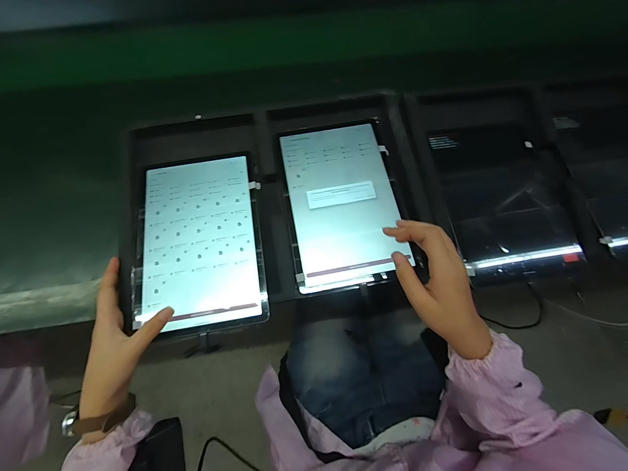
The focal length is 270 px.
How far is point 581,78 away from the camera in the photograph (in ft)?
2.693

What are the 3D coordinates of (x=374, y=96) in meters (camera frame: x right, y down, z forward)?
(0.096, -0.219, 0.422)

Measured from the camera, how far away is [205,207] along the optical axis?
38.4 cm

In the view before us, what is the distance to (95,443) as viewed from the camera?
0.280m

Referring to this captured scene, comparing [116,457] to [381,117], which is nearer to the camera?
[116,457]

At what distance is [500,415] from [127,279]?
1.643 ft

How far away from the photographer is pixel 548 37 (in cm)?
90.8

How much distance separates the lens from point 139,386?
1.017m

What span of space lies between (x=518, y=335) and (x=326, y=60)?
5.944ft

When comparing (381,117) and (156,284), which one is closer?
(156,284)

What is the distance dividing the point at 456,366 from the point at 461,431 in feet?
0.701

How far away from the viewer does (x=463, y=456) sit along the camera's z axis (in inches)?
11.58

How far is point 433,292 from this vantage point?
0.279 meters

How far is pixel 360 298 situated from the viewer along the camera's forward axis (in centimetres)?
57.8

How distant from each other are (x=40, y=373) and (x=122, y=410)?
0.586 meters

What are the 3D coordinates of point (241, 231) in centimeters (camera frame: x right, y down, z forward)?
(-10.1, -0.6, 37.3)

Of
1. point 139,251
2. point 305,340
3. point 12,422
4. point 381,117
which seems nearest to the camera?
point 139,251

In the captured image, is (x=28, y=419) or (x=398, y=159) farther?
(x=28, y=419)

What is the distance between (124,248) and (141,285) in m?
0.058

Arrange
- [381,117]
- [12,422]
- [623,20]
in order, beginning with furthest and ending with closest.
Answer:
[623,20]
[12,422]
[381,117]

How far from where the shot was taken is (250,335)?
1.085 meters

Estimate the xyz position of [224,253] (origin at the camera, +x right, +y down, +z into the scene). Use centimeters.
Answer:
(-12.2, 2.4, 36.3)

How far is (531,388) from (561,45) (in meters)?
1.114
